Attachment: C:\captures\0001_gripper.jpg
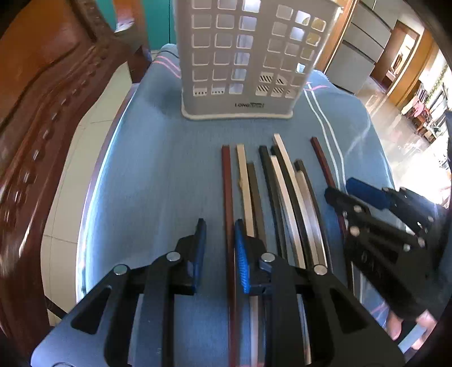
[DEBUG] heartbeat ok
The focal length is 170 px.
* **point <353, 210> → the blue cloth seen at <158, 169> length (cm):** 15
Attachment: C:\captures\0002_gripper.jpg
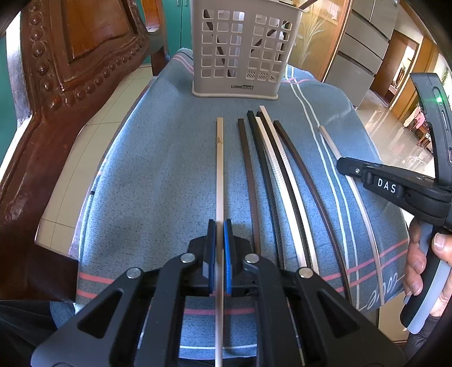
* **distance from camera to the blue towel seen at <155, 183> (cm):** 14
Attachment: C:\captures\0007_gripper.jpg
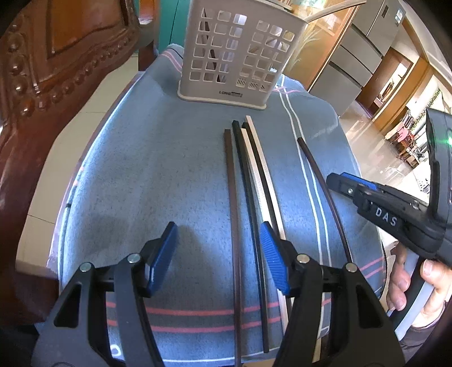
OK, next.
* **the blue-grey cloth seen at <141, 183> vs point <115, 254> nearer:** point <115, 254>
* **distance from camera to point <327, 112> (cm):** 27
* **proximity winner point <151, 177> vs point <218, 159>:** point <151, 177>
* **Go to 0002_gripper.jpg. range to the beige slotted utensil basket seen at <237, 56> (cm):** 18
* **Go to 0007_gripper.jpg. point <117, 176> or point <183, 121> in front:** point <117, 176>
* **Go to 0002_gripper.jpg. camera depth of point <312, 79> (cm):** 28
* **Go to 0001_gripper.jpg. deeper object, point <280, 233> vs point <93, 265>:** point <280, 233>
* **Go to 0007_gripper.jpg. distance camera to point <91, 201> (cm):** 10
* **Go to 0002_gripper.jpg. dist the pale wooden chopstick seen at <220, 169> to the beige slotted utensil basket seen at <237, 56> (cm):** 16
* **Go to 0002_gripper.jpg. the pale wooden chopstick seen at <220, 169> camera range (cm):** 16
